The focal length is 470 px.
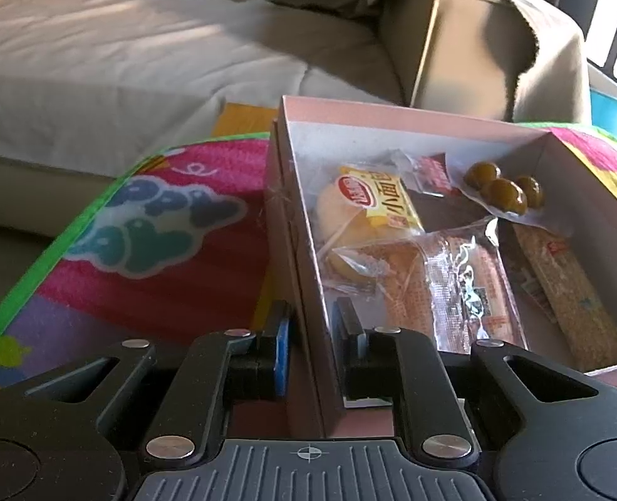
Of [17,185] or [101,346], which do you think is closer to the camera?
[101,346]

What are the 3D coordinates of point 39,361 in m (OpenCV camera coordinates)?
(-0.110, 0.049, 0.168)

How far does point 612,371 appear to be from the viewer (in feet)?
0.419

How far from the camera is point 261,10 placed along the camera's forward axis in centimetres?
93.1

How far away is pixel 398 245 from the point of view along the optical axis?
0.651 ft

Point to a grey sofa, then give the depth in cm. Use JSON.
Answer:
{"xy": [88, 47], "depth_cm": 67.2}

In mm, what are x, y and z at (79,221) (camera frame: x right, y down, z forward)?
(-128, -14, 241)

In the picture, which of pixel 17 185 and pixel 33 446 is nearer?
pixel 33 446

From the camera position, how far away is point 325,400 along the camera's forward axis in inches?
4.67

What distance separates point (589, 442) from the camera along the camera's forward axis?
58mm

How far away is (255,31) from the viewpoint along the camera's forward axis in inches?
32.11

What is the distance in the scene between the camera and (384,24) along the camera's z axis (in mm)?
872

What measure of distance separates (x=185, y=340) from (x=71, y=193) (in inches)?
26.49

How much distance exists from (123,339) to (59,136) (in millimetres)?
622

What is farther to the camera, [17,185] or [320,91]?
[17,185]

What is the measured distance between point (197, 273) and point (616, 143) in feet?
1.862

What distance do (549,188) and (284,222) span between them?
0.193m

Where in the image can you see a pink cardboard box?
(300, 248)

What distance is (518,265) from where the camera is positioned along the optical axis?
9.42 inches
